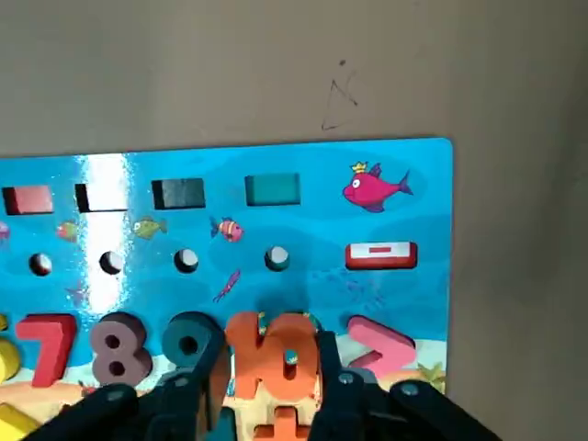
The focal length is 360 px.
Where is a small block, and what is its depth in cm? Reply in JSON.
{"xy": [31, 199], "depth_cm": 17.2}
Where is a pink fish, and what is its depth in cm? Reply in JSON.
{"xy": [366, 192], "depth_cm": 15.9}
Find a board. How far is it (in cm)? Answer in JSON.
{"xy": [329, 231], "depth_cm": 16.3}
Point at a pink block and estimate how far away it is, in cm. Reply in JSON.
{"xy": [395, 351], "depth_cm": 16.5}
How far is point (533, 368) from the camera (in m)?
0.174
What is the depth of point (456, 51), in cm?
15.1
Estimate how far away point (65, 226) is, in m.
0.172
